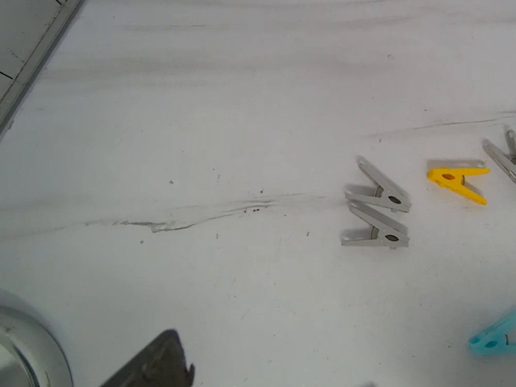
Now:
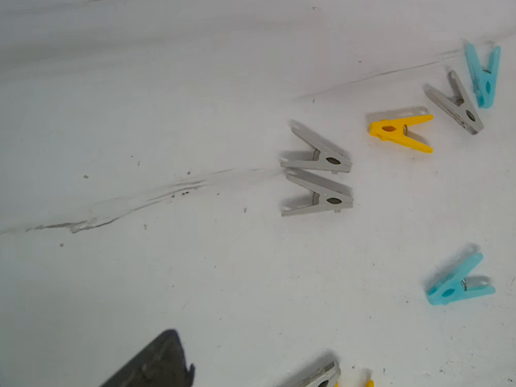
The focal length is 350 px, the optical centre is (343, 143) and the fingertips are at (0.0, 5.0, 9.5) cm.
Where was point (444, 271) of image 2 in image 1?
[488, 322]
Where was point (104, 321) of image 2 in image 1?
[168, 320]
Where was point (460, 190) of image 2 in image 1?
[509, 245]
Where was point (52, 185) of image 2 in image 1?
[141, 185]
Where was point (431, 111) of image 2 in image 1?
[487, 165]
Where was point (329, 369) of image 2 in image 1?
out of view
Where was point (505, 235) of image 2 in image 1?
out of view
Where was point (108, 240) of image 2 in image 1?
[183, 244]
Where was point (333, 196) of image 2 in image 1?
[391, 233]
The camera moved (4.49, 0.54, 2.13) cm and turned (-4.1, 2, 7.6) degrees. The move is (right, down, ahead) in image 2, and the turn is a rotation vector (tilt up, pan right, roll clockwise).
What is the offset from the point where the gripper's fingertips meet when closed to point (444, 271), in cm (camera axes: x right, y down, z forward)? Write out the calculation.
Same point in image 1: (488, 322)
Lens distortion: small
With the camera's turn undone = (488, 322) rotated by (4.1, -2, -7.6) degrees = (489, 271)
Shift in x = 489 - 444 = 45 px
Pixels from centre = 489 - 343 = 146 px
Depth = (focal length × move right - pixels from centre × move ahead) / shift = (350 × 4.49 - 146 × 2.13) / 45 = (1571.5 - 310.98) / 45 = 1260.52 / 45 = 28.0 cm
Right of the camera ≈ 8.1 cm
Down from the camera ≈ 9.6 cm
Offset = (right, down, depth) - fingertips = (8.1, 9.6, 28.0) - (0.0, 5.0, 9.5) = (8.1, 4.6, 18.5) cm
Between the fingers? no
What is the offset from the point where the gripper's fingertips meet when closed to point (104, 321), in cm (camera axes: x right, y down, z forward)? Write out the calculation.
Same point in image 1: (168, 320)
Lens distortion: small
With the camera's turn undone = (168, 320) rotated by (4.1, -2, -7.6) degrees = (182, 314)
Shift in x = 182 - 104 = 78 px
Pixels from centre = 182 - 343 = -161 px
Depth = (focal length × move right - pixels from centre × move ahead) / shift = (350 × 4.49 - (-161) × 2.13) / 78 = (1571.5 - (-342.93)) / 78 = 1914.43 / 78 = 24.5 cm
Right of the camera ≈ -16.9 cm
Down from the camera ≈ 11.8 cm
Offset = (right, down, depth) - fingertips = (-16.9, 11.8, 24.5) - (0.0, 5.0, 9.5) = (-16.9, 6.8, 15.0) cm
Between the fingers? no
